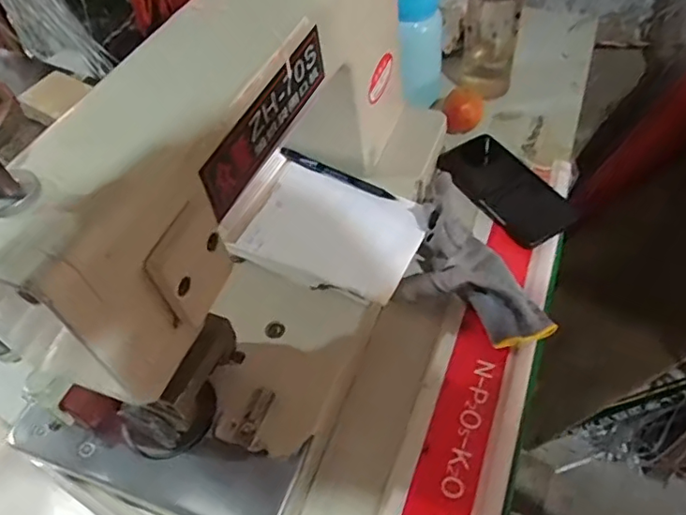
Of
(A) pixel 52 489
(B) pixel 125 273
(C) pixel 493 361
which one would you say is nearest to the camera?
(B) pixel 125 273

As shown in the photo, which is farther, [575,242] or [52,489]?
[575,242]

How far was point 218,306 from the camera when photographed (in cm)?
60.8

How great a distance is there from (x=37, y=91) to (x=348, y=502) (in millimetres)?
1141

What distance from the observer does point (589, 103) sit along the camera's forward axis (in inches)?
42.99

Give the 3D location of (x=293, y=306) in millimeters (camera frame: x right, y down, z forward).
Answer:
(-52, 52, 608)

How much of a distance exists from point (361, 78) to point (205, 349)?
0.950 ft

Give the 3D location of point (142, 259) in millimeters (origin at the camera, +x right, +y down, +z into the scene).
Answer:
(-104, 1, 303)

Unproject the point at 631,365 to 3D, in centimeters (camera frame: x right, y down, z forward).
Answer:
(56.1, 21.0, 108.6)

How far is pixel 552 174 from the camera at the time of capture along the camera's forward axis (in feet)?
2.150

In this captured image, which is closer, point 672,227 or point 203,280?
point 203,280

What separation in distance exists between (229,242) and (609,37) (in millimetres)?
828

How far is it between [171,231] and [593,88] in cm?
98.7

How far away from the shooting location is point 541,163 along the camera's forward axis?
66.8cm

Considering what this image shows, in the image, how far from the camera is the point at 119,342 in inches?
11.98

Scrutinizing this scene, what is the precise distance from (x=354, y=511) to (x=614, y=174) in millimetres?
783

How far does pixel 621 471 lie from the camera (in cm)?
108.7

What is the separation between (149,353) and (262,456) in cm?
14.6

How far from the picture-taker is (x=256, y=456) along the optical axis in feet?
1.426

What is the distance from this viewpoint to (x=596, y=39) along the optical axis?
3.252 ft

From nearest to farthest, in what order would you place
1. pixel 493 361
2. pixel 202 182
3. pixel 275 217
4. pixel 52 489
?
pixel 202 182, pixel 52 489, pixel 493 361, pixel 275 217

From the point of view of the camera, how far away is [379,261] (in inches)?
22.55

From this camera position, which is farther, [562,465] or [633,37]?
[562,465]
